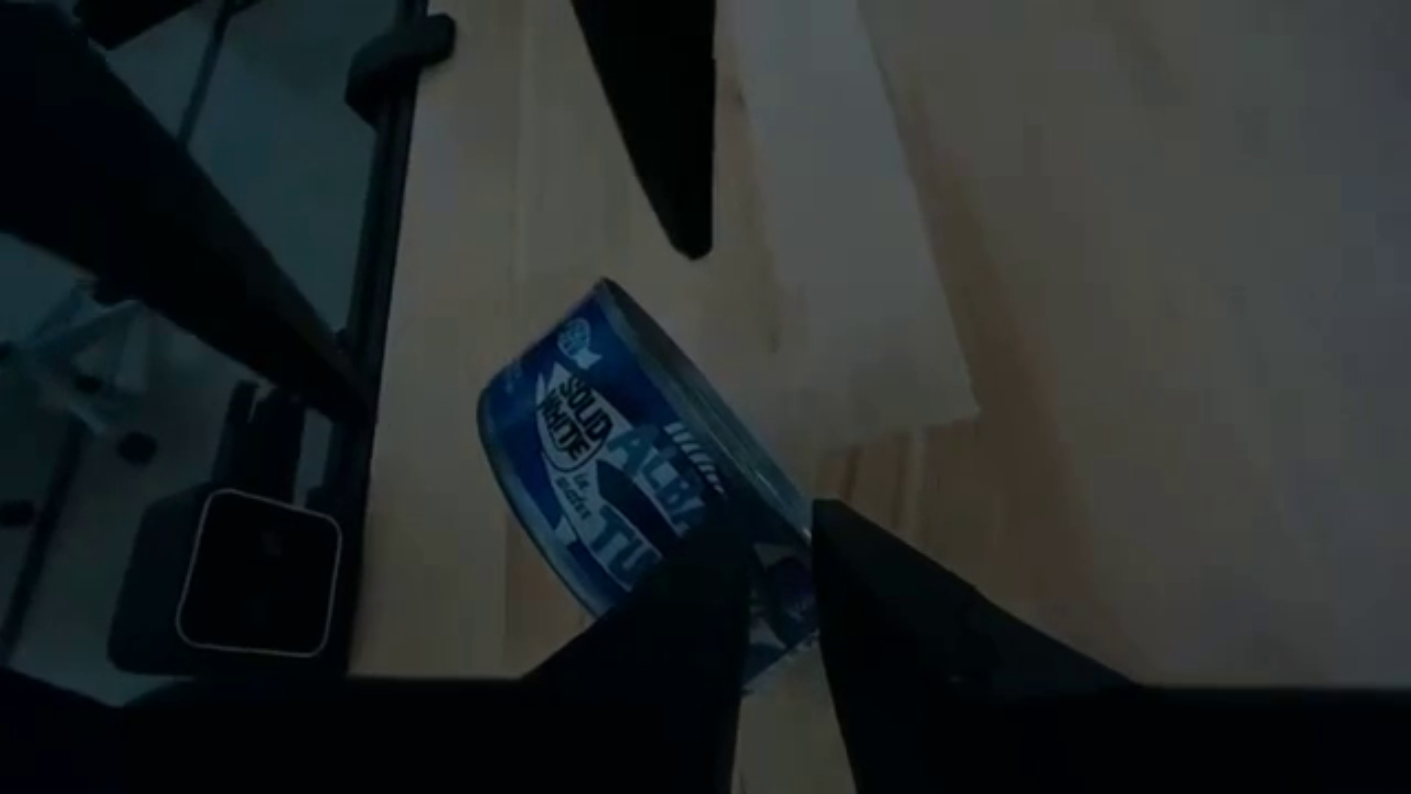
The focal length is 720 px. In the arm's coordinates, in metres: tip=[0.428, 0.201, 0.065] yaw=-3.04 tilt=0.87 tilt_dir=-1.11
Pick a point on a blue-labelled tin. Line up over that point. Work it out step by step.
Blue-labelled tin: at (614, 437)
Where the gripper would land: (781, 522)
Gap right in the image: about -0.023 m
Gap up in the image: about 0.012 m
Image right, in the arm's axes = (cos(yaw), sin(yaw)) = (cos(-3.04), sin(-3.04)) = (-0.995, -0.101)
Image up, in the arm's axes = (-sin(yaw), cos(yaw)) = (0.101, -0.995)
Move = gap right * image right + gap up * image up = -0.023 * (-0.995, -0.101) + 0.012 * (0.101, -0.995) = (0.024, -0.010) m
New position = tip + move = (0.428, 0.201) + (0.024, -0.010) = (0.452, 0.191) m
Length of the move = sqrt(0.024^2 + (-0.010)^2) = 0.026 m
Lined up before the move (within 0.02 m)? 0.026 >= 0.02, so no
